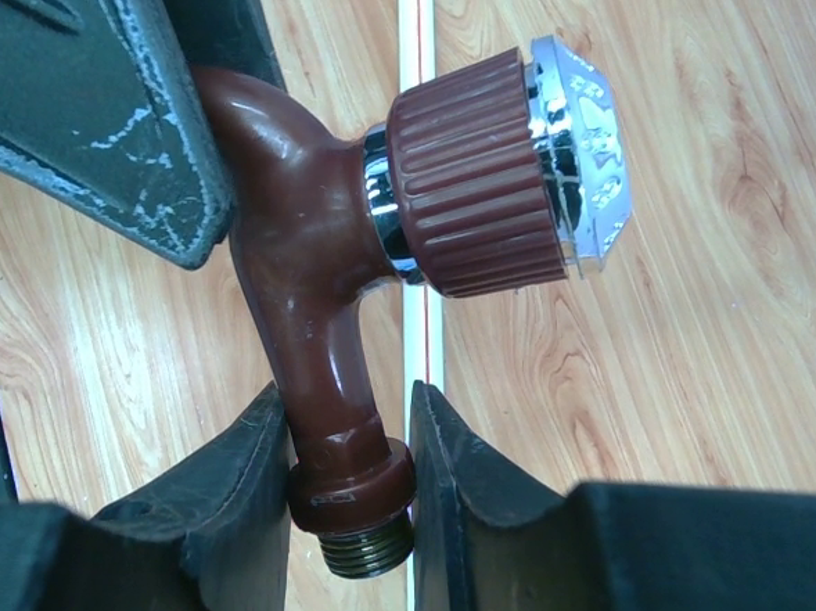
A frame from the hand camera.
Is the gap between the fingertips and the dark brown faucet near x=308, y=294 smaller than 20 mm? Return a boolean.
false
